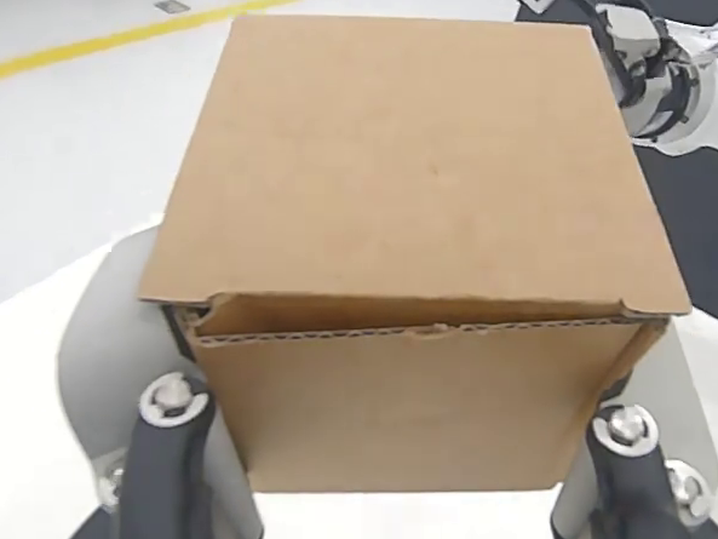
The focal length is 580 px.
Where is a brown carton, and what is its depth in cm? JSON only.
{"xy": [413, 256], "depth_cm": 9.2}
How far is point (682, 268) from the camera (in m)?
1.20
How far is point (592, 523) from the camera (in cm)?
9.0
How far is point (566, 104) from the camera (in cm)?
11.8
